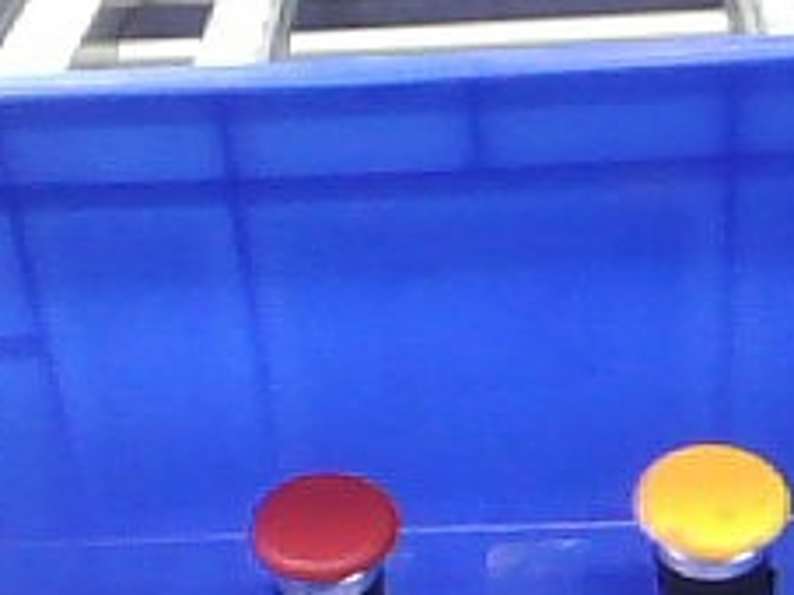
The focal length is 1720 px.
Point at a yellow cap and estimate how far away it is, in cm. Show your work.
Location: (708, 498)
Edges: (634, 504), (792, 504)
Size in pixels = 792 − 634 = 158 px
Physical size ≈ 3.9 cm
Depth = focal length × physical size / size in pixels = 1720 × 3.9 / 158 = 42.5 cm
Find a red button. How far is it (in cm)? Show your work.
Location: (327, 530)
Edges: (253, 528), (397, 528)
Size in pixels = 397 − 253 = 144 px
Physical size ≈ 3.7 cm
Depth = focal length × physical size / size in pixels = 1720 × 3.7 / 144 = 44.2 cm
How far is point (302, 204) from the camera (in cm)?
49.0
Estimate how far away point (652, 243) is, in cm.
49.2
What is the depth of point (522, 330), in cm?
50.9
